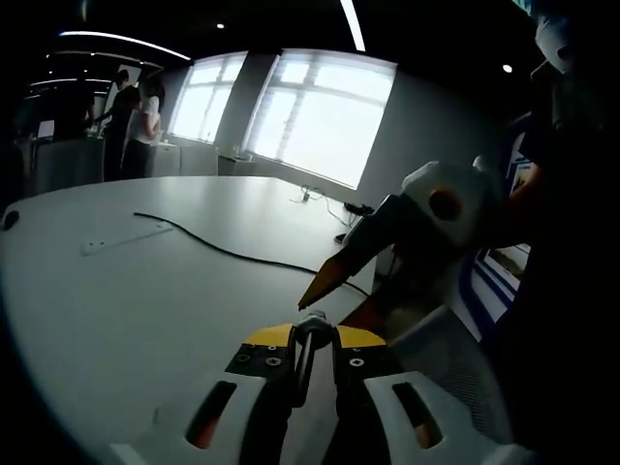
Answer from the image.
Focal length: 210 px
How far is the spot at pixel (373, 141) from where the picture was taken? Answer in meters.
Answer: Somewhere near 2.145 meters.
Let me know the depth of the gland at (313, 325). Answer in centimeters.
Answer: Approximately 11.0 centimeters.
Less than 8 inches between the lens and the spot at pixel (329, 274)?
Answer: yep
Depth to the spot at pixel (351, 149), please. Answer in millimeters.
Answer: Depth: 2273 millimeters.
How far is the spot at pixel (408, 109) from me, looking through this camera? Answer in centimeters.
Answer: Estimated at 182.4 centimeters.
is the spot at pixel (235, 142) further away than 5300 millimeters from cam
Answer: nope
